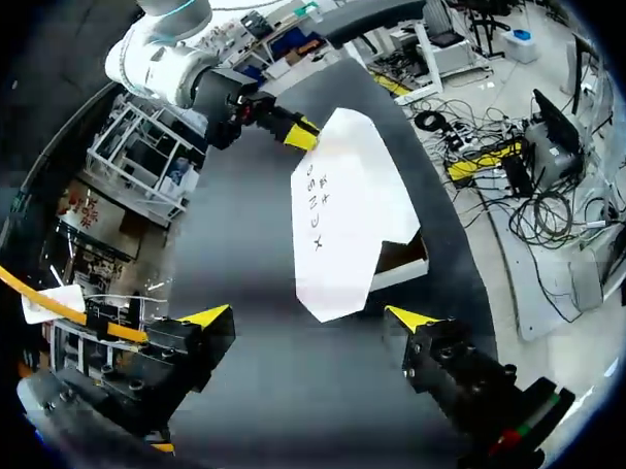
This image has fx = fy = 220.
Looking at the spot at pixel (369, 210) and the box at (415, 272), the camera sits closer to the spot at pixel (369, 210).
The camera is separated from the spot at pixel (480, 336) by 151mm.
In camera coordinates, the spot at pixel (230, 372) has a depth of 293mm.
The camera is separated from the spot at pixel (306, 95) by 521mm.
A string stretched from the spot at pixel (420, 382) to the box at (415, 272) would measure 145mm.
